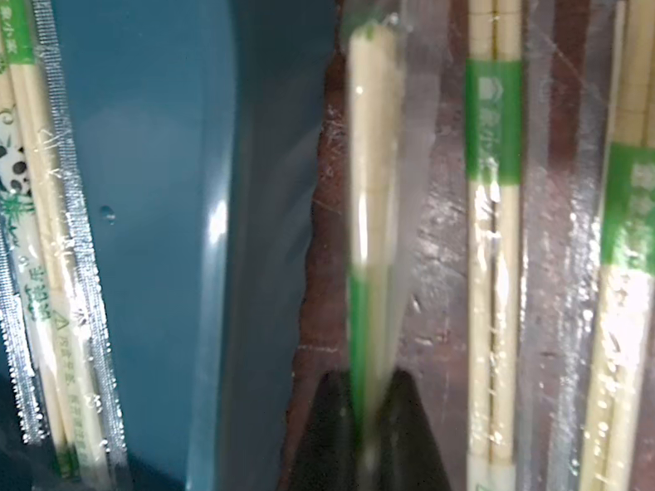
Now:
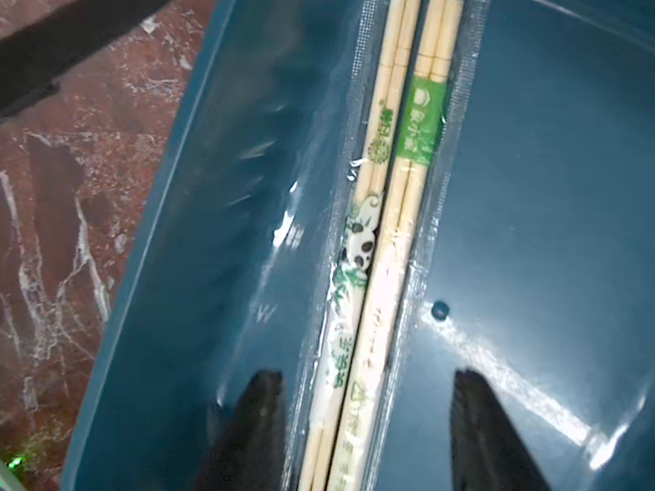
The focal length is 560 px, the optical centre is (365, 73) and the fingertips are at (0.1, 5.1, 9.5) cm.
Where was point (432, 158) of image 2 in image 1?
[35, 54]
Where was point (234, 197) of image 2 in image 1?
out of view
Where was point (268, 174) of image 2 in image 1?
out of view
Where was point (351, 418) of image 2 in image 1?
[62, 347]
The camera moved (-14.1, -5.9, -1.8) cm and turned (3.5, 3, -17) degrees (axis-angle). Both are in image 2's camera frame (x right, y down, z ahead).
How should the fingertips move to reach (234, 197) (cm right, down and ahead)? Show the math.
Same point in image 1: out of view, so can't triangulate
Depth ≈ 19.1 cm
Right of the camera ≈ -4.5 cm
Down from the camera ≈ 4.0 cm
Offset = (right, down, depth) - fingertips = (-4.5, 4.0, 19.1) - (0.1, 5.1, 9.5) = (-4.6, -1.1, 9.6) cm
Between the fingers? no
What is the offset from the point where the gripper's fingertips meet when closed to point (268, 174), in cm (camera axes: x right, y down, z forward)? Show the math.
Same point in image 1: out of view, so can't triangulate
Depth ≈ 20.4 cm
Right of the camera ≈ -3.5 cm
Down from the camera ≈ 3.4 cm
Offset = (right, down, depth) - fingertips = (-3.5, 3.4, 20.4) - (0.1, 5.1, 9.5) = (-3.6, -1.7, 10.9) cm
Between the fingers? no
